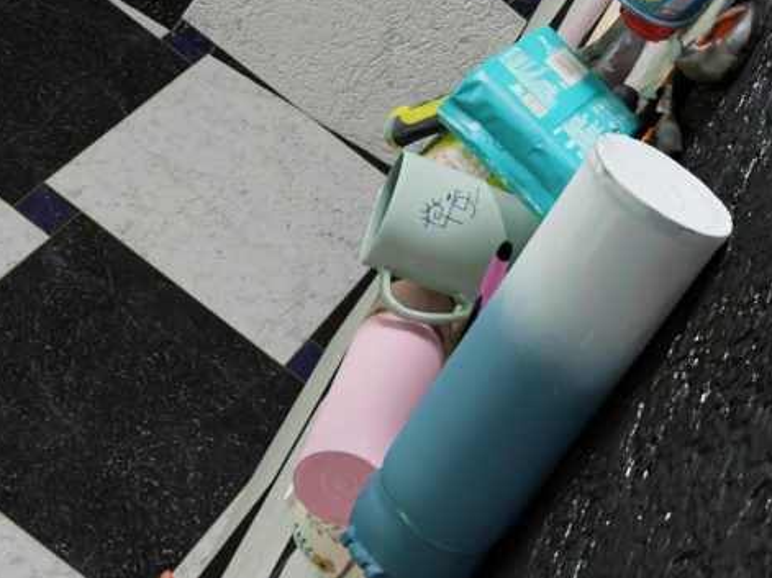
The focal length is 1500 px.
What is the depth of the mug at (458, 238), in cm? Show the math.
Edge pixels: (468, 173), (406, 319)
Physical size across the line of sight ~ 10.9 cm
Size in pixels = sqrt((468 - 406)**2 + (319 - 173)**2) = 159 px
Depth = focal length * physical size / size in pixels = 1500 * 10.9 / 159 = 102.8 cm
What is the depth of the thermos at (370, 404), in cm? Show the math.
Edge pixels: (434, 292), (302, 506)
Physical size across the line of sight ~ 16.9 cm
Size in pixels = sqrt((434 - 302)**2 + (506 - 292)**2) = 251 px
Depth = focal length * physical size / size in pixels = 1500 * 16.9 / 251 = 101.0 cm
